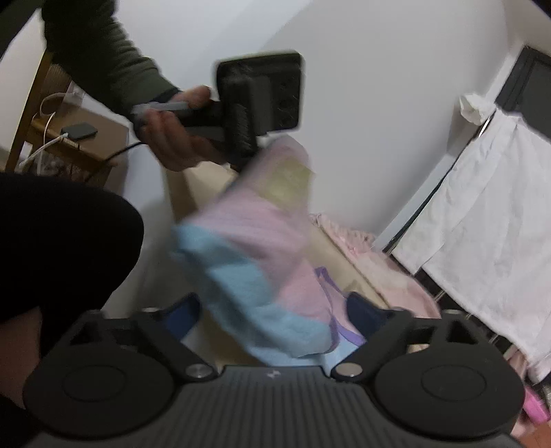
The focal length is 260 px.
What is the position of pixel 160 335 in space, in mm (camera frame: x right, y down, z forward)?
(-37, 32, 72)

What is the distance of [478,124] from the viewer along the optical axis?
0.631 meters

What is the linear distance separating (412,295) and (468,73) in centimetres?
105.3

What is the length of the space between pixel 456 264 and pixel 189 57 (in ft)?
3.560

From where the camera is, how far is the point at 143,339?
0.070 metres

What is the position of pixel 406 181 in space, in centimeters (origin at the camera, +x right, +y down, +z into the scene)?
(54.6, -22.0, 95.9)

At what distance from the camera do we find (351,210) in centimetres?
86.7

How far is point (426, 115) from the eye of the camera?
2.540 feet

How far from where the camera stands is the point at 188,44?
0.615 metres

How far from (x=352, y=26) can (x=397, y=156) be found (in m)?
0.507

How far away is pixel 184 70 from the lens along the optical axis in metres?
0.664

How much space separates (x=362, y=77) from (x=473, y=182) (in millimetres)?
496

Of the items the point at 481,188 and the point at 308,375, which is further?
the point at 481,188

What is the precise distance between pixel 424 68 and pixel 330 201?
1.971 ft

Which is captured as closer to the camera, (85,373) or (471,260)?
(85,373)

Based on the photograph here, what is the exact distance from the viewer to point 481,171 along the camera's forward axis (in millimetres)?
630

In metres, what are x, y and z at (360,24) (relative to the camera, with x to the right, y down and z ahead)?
(0.225, -0.553, 0.482)

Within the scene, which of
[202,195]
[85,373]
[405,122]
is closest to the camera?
[85,373]

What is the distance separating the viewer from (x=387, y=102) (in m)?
0.676

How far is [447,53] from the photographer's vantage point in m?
0.628

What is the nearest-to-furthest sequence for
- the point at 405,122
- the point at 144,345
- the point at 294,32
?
the point at 144,345 → the point at 294,32 → the point at 405,122

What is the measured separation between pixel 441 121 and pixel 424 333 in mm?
1106

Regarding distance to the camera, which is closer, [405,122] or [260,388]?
[260,388]
